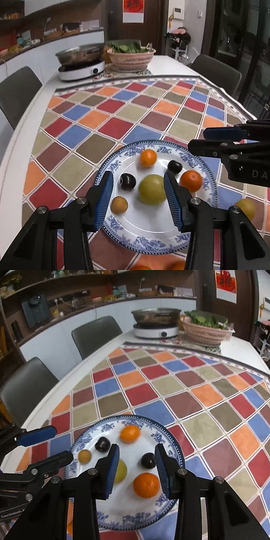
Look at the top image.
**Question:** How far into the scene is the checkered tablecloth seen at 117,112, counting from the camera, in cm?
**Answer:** 39.0cm

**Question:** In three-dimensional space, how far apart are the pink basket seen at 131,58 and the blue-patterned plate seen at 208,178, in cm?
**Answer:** 55.5cm

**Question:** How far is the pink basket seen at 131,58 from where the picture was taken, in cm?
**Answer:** 55.2cm

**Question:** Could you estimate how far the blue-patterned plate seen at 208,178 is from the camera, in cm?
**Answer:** 22.4cm

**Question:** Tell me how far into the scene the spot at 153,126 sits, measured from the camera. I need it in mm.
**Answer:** 347mm

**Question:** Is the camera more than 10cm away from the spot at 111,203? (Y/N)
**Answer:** Y

